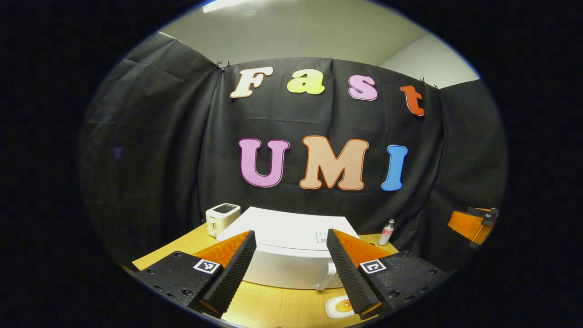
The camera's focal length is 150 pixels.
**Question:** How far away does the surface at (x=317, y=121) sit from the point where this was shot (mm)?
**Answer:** It's roughly 734 mm from the lens.

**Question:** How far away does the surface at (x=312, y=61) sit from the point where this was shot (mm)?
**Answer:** It's roughly 760 mm from the lens.

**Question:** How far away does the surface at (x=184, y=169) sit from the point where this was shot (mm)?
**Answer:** It's roughly 756 mm from the lens.

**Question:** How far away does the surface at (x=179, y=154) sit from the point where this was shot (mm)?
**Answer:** It's roughly 701 mm from the lens.

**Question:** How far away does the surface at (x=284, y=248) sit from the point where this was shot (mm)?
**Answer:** It's roughly 299 mm from the lens.

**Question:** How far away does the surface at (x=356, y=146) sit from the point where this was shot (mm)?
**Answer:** It's roughly 692 mm from the lens.

